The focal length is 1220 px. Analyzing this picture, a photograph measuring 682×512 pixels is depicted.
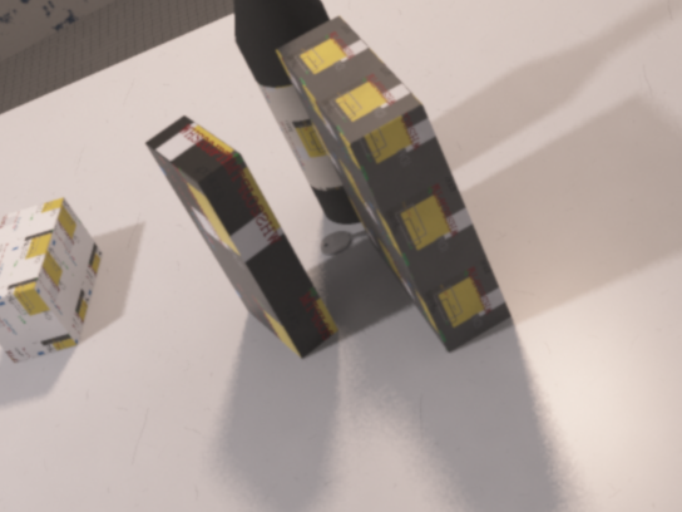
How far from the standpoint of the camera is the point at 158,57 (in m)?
1.432

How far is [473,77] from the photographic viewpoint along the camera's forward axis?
1.151 m

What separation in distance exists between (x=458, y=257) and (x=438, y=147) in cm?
9.2

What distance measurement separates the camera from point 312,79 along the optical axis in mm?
851

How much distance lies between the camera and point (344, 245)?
1033mm

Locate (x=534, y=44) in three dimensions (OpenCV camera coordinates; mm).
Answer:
(185, -202, 1152)

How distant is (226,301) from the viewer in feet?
3.421

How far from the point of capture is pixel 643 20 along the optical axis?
1.113 meters

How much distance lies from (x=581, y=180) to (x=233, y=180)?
29.8cm

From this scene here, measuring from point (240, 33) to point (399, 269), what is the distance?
0.738ft

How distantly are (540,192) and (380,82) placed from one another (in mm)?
231

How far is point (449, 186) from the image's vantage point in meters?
0.817

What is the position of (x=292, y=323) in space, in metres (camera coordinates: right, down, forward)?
(-0.037, 0.051, 0.933)

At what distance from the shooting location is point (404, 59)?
4.008 feet

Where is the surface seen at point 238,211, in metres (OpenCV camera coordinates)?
(-0.072, -0.032, 0.868)

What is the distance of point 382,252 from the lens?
3.176ft

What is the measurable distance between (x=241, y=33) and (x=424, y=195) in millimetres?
233
